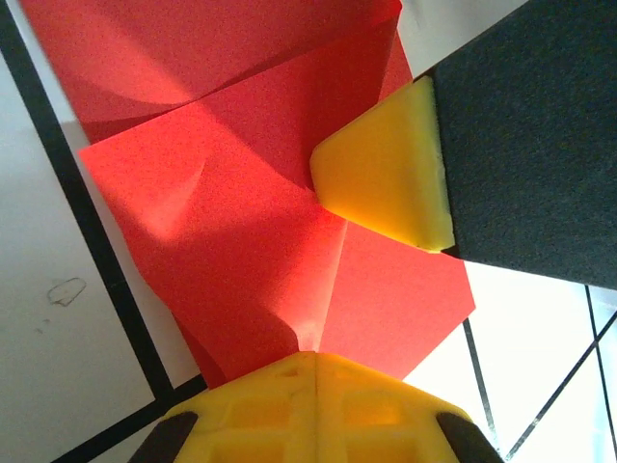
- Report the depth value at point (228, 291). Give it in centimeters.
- 8.8 centimeters
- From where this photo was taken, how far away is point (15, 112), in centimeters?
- 6.7 centimeters
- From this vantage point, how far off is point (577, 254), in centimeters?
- 6.8 centimeters
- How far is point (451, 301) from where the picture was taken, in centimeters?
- 13.4 centimeters
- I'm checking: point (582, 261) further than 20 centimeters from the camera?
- nope
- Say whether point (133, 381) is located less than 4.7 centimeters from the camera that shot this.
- nope
